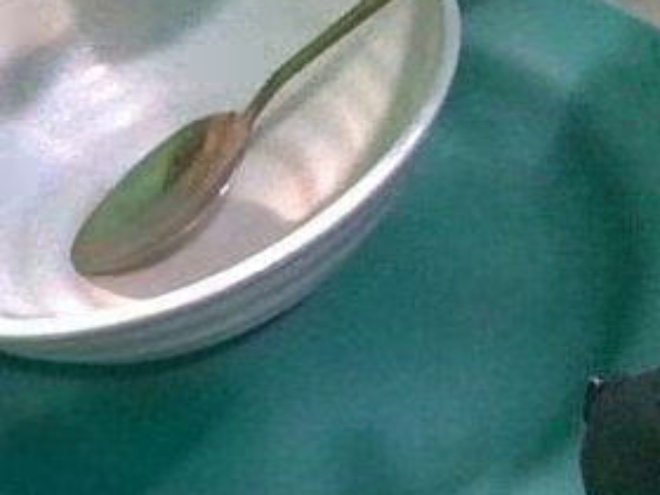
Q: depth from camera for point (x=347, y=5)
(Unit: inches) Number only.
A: 9.8
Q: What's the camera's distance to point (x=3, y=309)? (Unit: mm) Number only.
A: 231
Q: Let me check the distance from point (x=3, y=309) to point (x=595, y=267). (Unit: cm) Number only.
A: 14.2
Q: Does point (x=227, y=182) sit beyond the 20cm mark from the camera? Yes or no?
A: yes
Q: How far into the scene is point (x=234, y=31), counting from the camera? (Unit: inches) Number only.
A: 10.4
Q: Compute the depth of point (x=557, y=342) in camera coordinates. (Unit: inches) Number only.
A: 8.8
